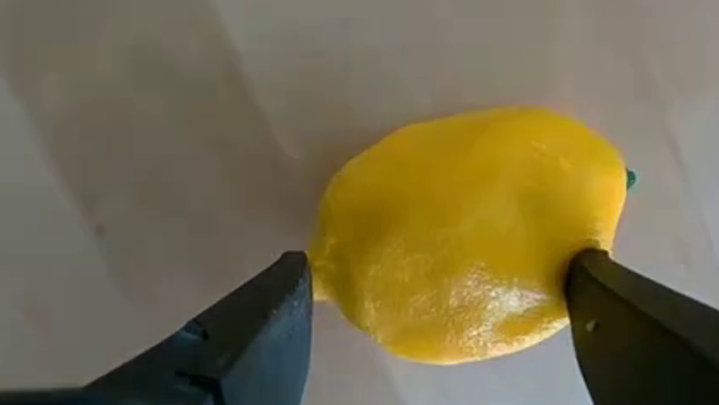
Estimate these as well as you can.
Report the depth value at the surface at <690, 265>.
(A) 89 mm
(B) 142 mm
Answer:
(B) 142 mm
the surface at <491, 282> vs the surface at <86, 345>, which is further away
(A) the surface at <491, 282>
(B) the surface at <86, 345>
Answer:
(B) the surface at <86, 345>
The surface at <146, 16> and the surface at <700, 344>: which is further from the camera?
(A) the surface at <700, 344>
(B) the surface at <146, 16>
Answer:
(B) the surface at <146, 16>
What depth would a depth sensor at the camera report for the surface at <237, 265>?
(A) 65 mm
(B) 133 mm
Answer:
(B) 133 mm
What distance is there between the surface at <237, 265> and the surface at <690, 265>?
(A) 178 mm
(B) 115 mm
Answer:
(B) 115 mm
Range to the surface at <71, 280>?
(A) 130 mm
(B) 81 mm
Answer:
(A) 130 mm
